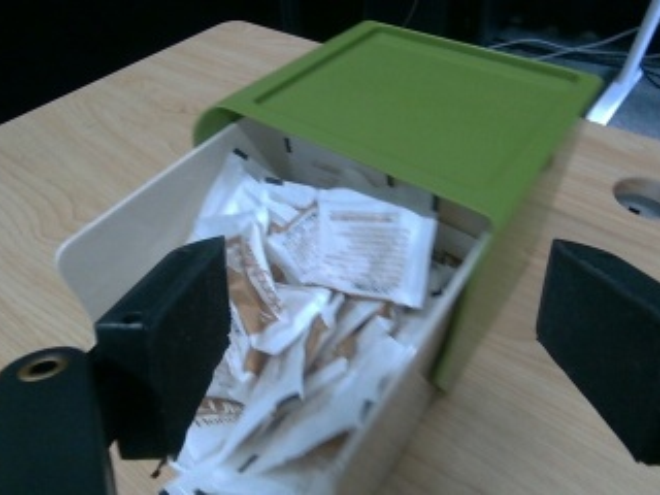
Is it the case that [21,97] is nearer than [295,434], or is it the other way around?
[295,434]

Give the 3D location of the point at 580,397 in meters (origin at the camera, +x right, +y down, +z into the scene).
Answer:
(0.133, 0.079, 0.233)

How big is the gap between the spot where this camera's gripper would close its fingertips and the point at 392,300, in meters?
0.071

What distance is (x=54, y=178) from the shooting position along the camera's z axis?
39.5cm

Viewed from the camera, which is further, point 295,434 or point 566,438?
point 566,438

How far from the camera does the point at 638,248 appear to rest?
0.986 feet

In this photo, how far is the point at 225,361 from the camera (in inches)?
7.46

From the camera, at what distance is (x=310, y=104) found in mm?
212

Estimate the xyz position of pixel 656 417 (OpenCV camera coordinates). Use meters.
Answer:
(0.050, 0.026, 0.066)

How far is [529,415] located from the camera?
0.750ft

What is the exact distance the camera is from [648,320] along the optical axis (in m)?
0.067

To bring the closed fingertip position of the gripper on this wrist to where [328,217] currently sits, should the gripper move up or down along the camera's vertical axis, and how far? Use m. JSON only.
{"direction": "up", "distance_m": 0.020}

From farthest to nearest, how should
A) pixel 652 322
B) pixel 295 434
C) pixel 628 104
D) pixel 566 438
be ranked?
1. pixel 628 104
2. pixel 566 438
3. pixel 295 434
4. pixel 652 322

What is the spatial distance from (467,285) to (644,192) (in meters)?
0.296

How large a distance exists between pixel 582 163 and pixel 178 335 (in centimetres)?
38.4

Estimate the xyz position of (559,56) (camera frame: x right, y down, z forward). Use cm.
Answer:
(90.3, -74.9, 172.8)

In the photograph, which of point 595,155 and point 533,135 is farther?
point 595,155

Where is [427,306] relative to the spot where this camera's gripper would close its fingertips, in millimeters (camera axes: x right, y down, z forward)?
(27, 17, 64)

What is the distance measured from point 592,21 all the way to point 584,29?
4.0cm

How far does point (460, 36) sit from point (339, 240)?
1.661 meters

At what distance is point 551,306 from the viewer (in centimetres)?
9.3

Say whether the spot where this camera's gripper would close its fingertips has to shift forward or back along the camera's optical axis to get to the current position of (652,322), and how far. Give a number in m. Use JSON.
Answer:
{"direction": "back", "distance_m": 0.046}

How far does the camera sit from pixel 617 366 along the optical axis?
0.243ft

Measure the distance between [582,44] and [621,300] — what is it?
2.101 meters

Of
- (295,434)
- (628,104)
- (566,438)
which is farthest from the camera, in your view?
(628,104)

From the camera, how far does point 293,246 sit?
0.215 metres

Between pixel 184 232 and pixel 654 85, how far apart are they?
73.79 inches
